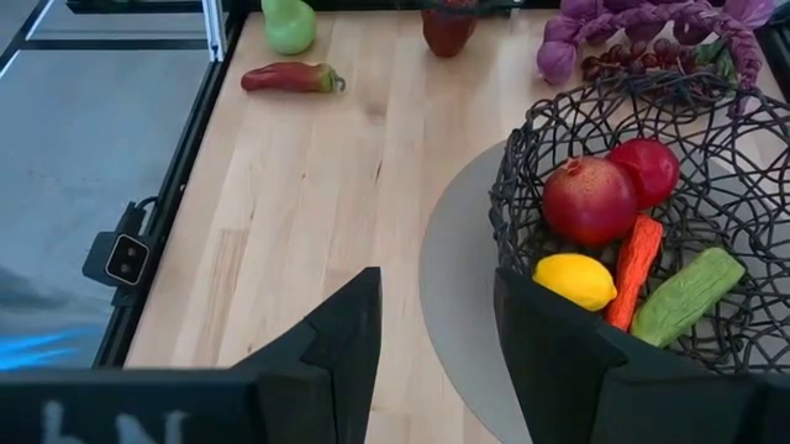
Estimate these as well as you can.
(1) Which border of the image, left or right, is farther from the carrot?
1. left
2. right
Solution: 1
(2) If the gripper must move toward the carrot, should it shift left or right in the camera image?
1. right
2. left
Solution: 1
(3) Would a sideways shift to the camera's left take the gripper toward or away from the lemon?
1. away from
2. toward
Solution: 1
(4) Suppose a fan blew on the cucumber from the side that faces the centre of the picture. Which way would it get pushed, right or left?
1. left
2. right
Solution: 2
